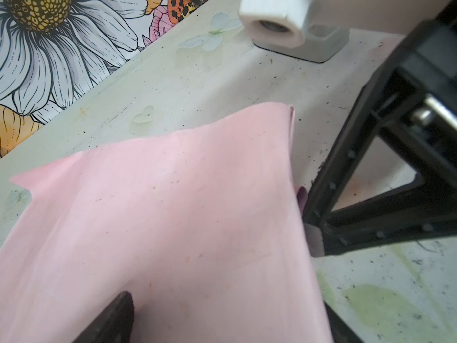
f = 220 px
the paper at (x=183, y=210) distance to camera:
4 inches
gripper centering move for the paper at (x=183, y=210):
1 inch to the left and 1 inch up
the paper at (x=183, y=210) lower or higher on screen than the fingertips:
higher
